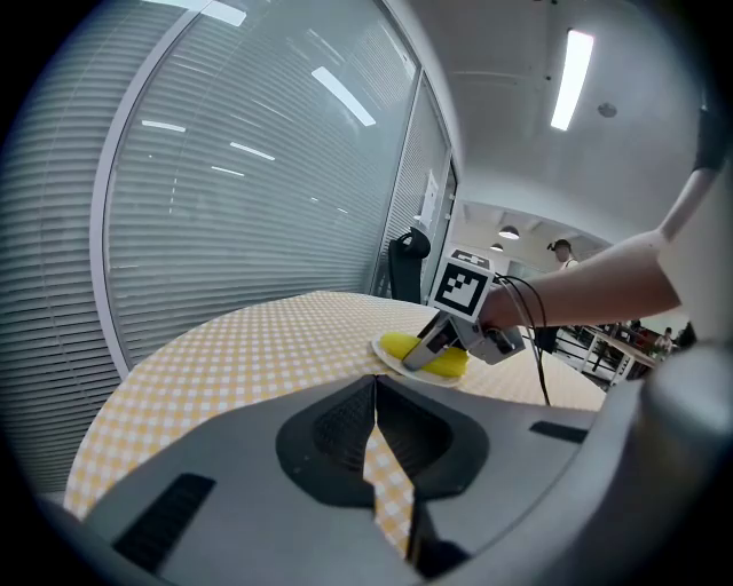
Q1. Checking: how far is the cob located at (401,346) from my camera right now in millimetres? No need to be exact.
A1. 293

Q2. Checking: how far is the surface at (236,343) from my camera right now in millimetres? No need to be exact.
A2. 237

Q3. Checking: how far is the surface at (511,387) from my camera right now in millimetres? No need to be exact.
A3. 255

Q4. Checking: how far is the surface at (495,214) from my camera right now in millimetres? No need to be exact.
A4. 2356

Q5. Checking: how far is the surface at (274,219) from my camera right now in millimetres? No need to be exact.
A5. 449

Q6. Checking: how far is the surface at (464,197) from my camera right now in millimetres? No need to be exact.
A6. 2366

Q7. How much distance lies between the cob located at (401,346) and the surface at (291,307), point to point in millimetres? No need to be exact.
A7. 293

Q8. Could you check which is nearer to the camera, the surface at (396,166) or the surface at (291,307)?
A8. surface at (291,307)

